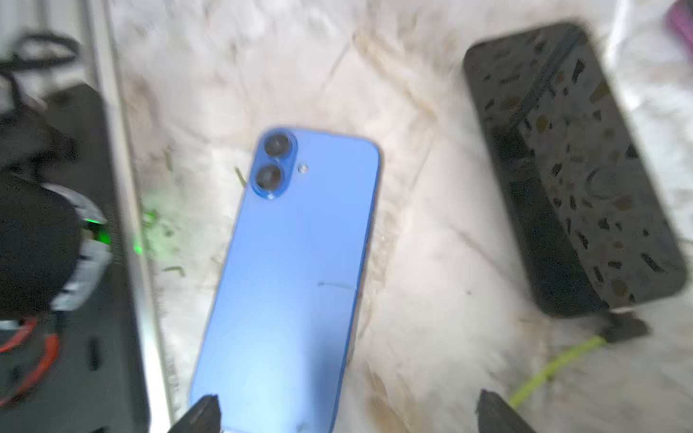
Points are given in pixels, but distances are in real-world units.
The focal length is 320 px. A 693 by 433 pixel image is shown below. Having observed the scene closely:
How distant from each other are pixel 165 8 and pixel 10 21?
0.371ft

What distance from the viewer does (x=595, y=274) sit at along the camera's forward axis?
5.89 inches

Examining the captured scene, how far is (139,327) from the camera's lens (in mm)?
167

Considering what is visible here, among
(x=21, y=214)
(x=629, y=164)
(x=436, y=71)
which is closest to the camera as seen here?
(x=21, y=214)

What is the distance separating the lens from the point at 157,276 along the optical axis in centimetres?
17.5

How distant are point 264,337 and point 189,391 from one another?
0.147ft

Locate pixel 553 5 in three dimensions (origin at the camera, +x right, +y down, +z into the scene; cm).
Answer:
(12.7, -11.9, 19.9)

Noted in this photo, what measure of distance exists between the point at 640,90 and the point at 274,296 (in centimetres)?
22.6

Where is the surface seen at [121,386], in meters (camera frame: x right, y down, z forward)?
(-0.107, 0.076, 0.151)

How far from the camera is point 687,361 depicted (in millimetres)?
142

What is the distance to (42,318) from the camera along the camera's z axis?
16.0 centimetres

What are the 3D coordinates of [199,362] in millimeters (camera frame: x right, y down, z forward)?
(-73, 68, 158)

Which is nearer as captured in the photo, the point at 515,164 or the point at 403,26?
the point at 515,164

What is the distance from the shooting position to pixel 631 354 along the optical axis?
0.145 metres

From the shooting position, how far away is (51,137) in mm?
185

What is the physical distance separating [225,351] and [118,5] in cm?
23.3

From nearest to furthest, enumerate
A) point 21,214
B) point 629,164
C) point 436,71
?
point 21,214, point 629,164, point 436,71

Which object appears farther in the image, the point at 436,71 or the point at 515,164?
the point at 436,71

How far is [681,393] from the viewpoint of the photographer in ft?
0.456

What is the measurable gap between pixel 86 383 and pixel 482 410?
176mm

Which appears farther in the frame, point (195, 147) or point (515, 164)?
point (195, 147)

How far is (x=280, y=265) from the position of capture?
0.164m

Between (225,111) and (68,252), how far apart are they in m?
0.106
